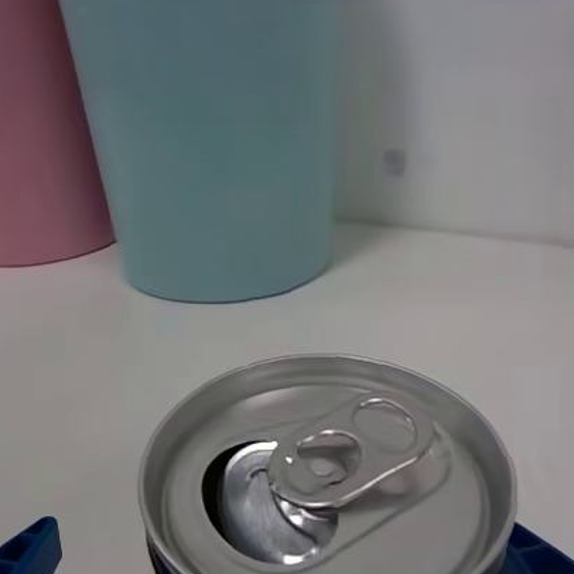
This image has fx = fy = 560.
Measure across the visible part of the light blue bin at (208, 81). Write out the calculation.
Actual size ≈ 13.8 cm
Edges: (86, 107), (332, 107)
Size in the image = 332 - 86 = 246 px
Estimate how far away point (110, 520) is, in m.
0.20
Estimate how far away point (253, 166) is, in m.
0.30
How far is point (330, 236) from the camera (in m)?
0.37
